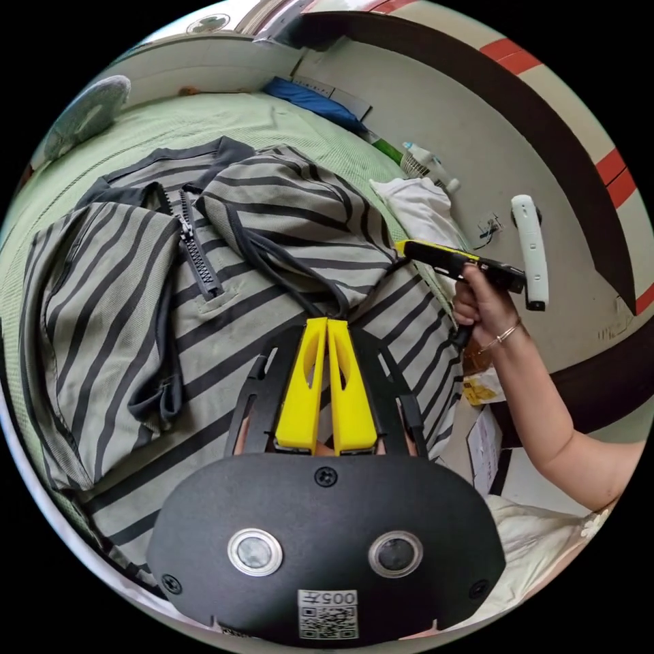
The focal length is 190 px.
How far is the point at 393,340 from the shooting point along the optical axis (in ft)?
0.633

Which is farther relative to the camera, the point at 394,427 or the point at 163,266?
the point at 163,266

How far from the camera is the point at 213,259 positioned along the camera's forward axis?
0.480 feet

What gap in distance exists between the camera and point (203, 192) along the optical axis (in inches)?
5.83

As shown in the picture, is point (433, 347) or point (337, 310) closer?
point (337, 310)

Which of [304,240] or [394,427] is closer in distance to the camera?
[394,427]

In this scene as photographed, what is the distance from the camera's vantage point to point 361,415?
7.0 centimetres

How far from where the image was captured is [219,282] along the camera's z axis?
0.144 m

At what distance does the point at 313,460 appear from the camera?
5.0 cm

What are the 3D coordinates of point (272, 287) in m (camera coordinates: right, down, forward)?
(-0.051, -0.039, 0.163)

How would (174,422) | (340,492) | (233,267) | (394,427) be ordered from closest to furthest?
(340,492), (394,427), (174,422), (233,267)

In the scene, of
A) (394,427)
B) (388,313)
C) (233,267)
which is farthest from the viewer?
(388,313)

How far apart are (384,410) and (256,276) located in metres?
0.148

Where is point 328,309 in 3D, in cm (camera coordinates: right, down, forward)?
(-0.2, -2.0, 17.3)

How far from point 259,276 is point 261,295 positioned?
0.018 meters

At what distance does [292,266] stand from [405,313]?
135 millimetres

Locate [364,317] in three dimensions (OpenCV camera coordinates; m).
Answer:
(0.034, -0.014, 0.187)

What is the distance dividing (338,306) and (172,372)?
15.0cm

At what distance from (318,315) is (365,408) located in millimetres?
108

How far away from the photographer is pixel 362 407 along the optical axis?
7.3 cm

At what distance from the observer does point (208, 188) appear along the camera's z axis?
5.92 inches

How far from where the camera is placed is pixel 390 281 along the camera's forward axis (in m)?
0.215

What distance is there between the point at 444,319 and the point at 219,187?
0.330m
